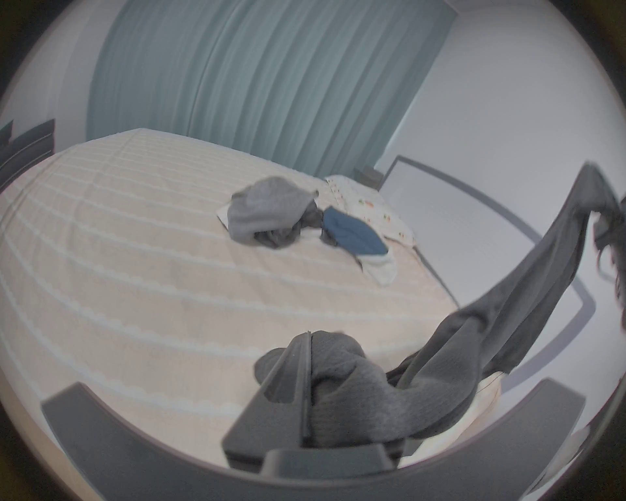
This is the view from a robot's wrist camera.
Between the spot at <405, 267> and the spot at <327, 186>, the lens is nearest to the spot at <405, 267>.
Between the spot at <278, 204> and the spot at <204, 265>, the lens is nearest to the spot at <204, 265>.
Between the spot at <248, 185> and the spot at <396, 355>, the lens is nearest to the spot at <396, 355>.
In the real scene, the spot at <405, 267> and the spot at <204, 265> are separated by 695mm, point to point.
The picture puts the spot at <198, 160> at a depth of 619mm.
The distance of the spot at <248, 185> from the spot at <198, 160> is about 303mm.
